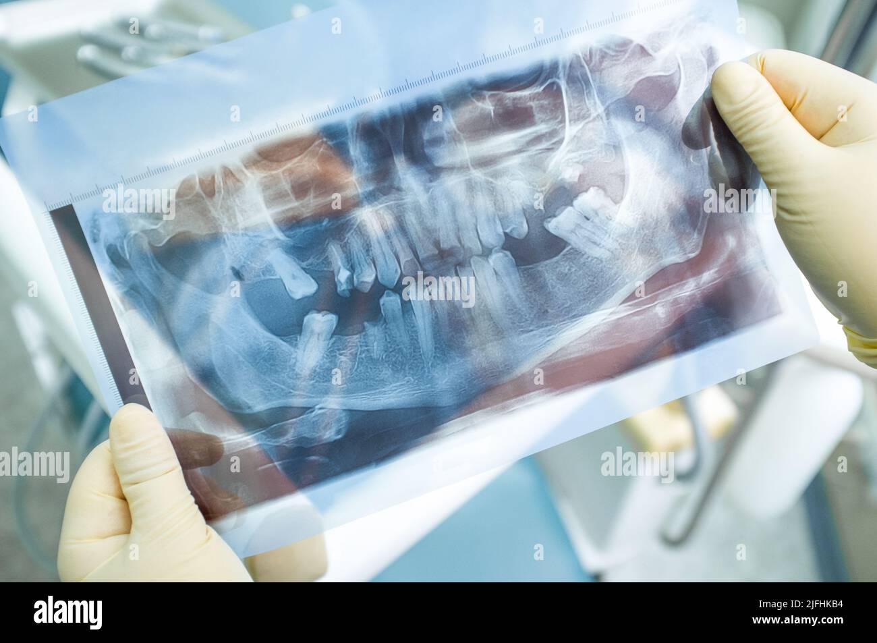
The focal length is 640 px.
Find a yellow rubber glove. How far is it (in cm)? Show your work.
Pixel: (155, 517)
Edges: (73, 484), (313, 578)
Apparent size = sqrt((313 - 73)^2 + (578 - 484)^2) = 258 px
Physical size: about 9.0 cm
Distance = focal length * physical size / apparent size = 640 * 9.0 / 258 = 22.3 cm
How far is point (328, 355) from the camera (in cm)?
22.8
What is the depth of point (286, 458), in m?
0.230
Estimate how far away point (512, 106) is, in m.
0.229
